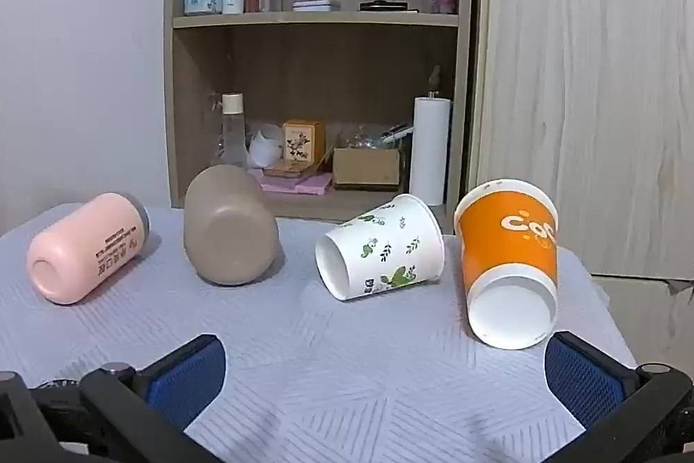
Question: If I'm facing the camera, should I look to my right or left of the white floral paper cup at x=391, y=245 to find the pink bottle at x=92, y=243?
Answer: right

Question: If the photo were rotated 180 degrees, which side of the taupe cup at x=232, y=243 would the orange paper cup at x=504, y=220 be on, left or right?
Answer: left

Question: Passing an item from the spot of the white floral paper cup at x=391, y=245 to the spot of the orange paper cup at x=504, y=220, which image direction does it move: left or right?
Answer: right

